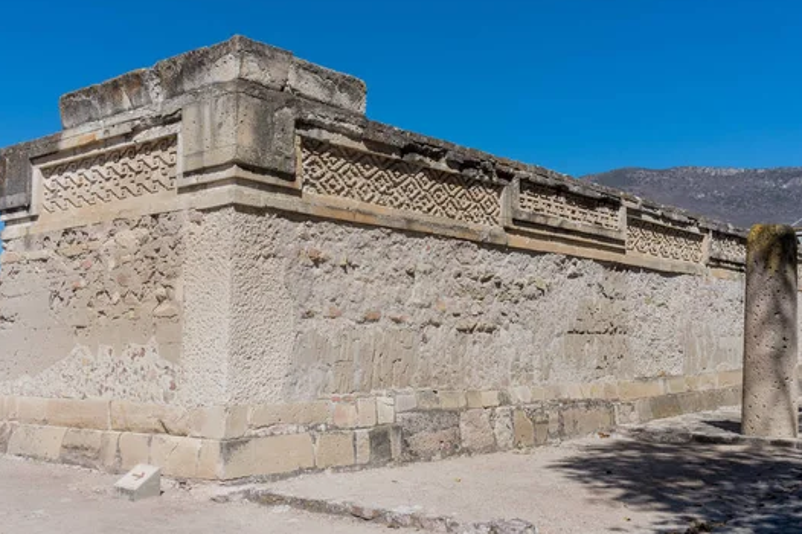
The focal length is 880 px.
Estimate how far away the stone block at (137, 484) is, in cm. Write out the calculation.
Edges: (113, 485), (160, 485)
True size ≈ 26.1 cm
Apparent size = 160 − 113 = 47 px
Depth = focal length × true size ÷ apparent size = 880 × 26.1 ÷ 47 = 488.7 cm
